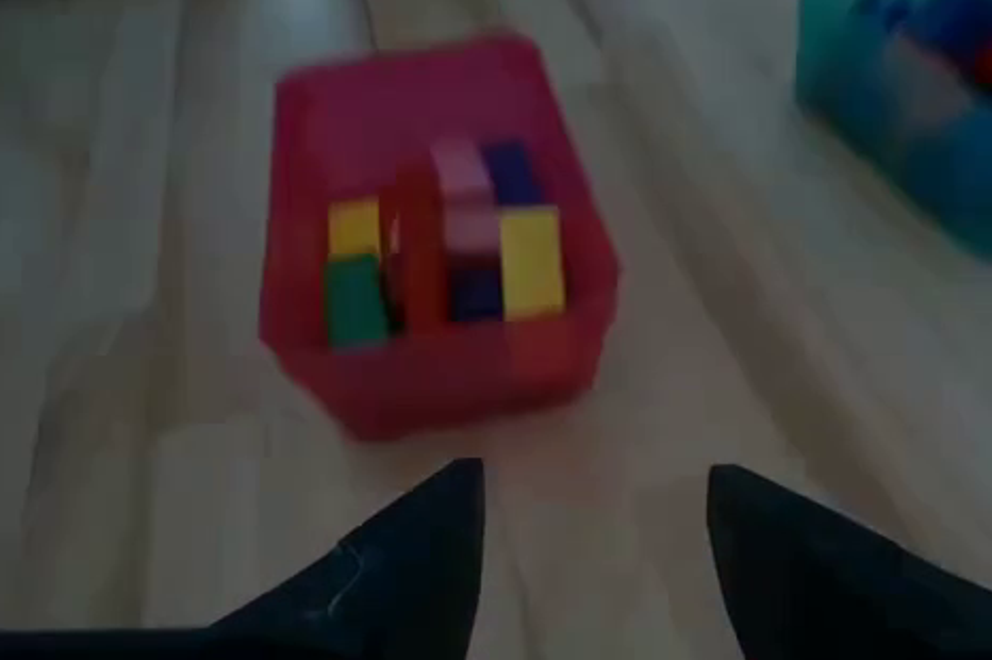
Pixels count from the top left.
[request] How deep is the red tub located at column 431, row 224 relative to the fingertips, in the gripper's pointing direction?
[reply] 188mm
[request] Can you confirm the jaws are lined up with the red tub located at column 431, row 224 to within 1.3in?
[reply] no
